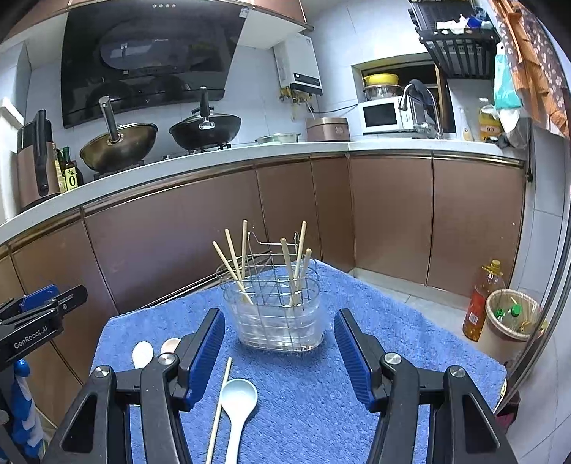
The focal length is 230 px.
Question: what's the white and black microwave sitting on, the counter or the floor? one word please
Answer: counter

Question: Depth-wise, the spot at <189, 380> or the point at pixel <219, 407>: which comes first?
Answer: the spot at <189, 380>

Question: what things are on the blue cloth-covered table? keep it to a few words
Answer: white spoons, chopsticks, a wire-and-plastic basket

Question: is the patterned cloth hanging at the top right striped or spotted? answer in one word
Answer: spotted

